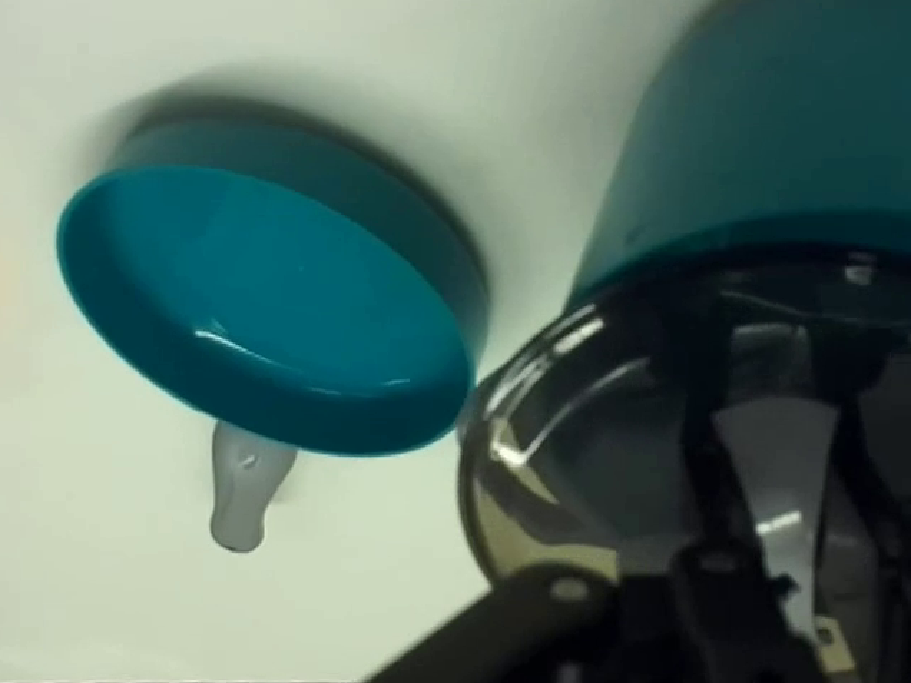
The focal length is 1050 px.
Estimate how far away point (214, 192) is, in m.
0.28
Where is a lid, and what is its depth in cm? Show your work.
Position in the image: (808, 384)
Endpoints: (782, 561), (789, 249)
Apparent span = sqrt((789 - 782)^2 + (561 - 249)^2) = 312 px
Actual span: about 4.6 cm
Depth = focal length * actual span / apparent span = 1050 * 4.6 / 312 = 15.5 cm
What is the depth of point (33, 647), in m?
0.61
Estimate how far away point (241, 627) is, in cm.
52.0
